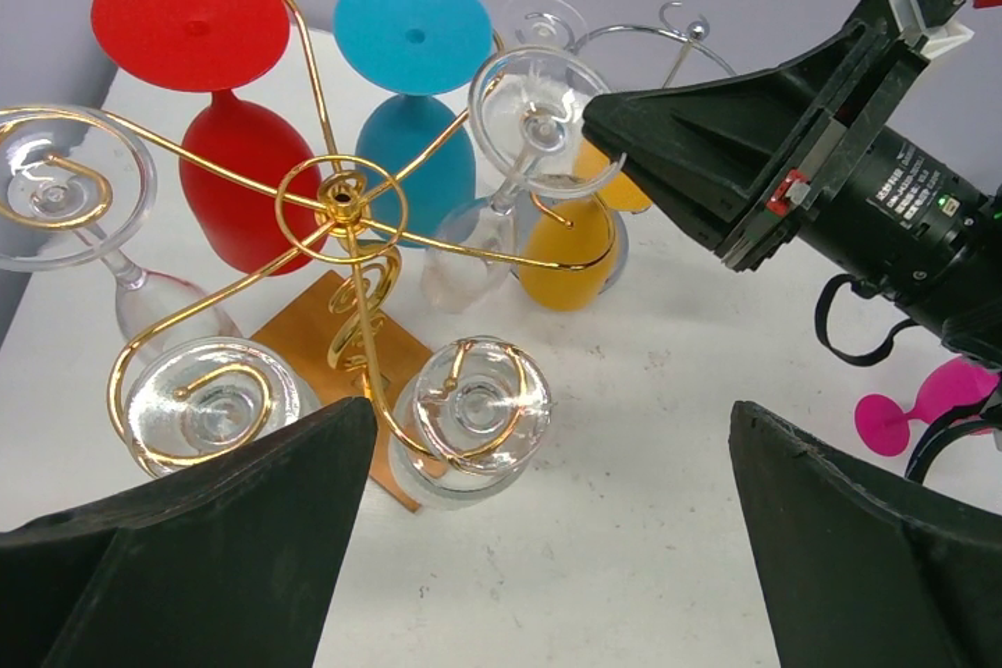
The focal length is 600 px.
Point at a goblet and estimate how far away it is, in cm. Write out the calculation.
Pixel: (473, 404)
Edge pixels: (416, 378), (521, 472)
Size in pixels = √((521 - 416)² + (472 - 378)²) = 141 px
Actual size ≈ 6.2 cm
Depth = focal length × actual size / size in pixels = 600 × 6.2 / 141 = 26.4 cm
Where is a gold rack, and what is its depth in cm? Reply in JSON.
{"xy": [343, 201], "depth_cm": 27.2}
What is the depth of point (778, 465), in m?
0.11
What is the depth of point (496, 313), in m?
0.62
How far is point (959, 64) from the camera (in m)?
0.71
